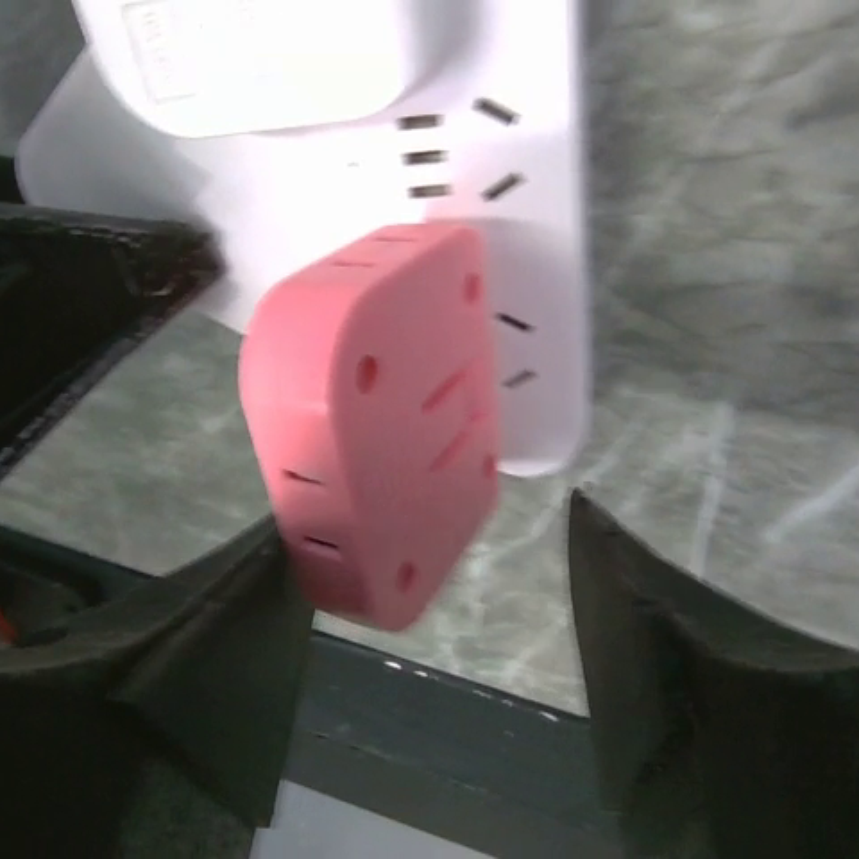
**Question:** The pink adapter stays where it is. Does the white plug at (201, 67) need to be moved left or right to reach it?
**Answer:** right

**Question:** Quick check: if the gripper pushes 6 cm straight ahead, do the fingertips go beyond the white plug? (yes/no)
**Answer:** Yes.

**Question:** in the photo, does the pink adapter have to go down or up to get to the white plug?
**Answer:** up

